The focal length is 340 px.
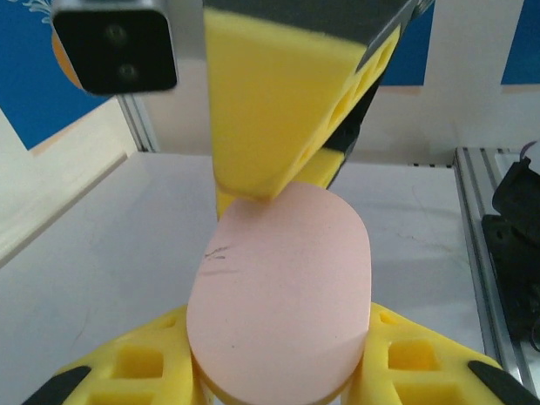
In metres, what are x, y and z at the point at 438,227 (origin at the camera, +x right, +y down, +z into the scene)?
(0.252, 0.038, 0.507)

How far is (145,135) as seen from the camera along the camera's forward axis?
0.874m

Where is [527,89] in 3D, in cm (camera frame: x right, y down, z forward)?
(44.1, -19.4, 57.4)

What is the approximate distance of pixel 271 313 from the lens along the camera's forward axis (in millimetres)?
72

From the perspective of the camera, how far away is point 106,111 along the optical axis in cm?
78.3

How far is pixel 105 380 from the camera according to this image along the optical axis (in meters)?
0.061

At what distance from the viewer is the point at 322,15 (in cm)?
7.2

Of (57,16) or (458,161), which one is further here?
(458,161)

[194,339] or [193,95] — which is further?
[193,95]

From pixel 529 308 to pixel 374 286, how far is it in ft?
0.553

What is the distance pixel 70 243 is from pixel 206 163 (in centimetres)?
30.4

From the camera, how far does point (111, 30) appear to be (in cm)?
12.8

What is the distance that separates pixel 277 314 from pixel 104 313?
0.471m

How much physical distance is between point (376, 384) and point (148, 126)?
0.900 meters

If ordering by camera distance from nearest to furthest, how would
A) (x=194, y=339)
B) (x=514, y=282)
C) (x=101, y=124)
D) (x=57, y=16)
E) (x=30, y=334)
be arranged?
(x=194, y=339) → (x=57, y=16) → (x=514, y=282) → (x=30, y=334) → (x=101, y=124)

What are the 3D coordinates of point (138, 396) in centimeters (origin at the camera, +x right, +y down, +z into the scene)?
(-2.2, 3.3, 5.8)

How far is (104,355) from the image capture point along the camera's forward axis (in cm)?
6.9

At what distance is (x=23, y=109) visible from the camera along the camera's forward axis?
23.60 inches

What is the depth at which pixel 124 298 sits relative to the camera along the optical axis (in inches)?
18.93

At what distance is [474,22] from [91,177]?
2.587 ft

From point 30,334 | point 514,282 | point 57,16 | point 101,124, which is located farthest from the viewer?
point 101,124

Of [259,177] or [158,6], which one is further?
[158,6]

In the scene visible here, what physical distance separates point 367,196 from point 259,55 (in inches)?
21.54
